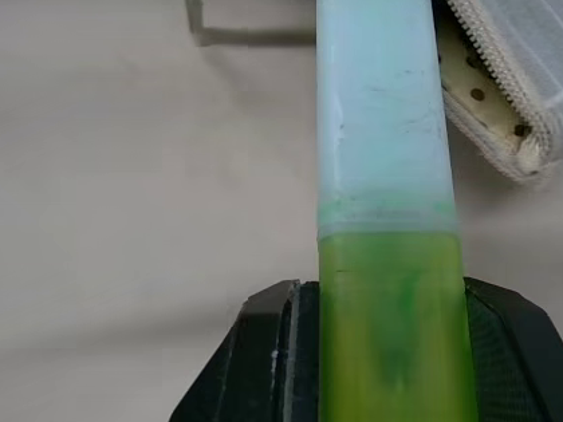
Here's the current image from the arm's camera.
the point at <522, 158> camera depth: 0.13 m
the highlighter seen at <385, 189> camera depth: 0.09 m
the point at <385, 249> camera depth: 0.09 m
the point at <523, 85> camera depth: 0.13 m
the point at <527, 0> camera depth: 0.15 m
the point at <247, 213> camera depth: 0.16 m
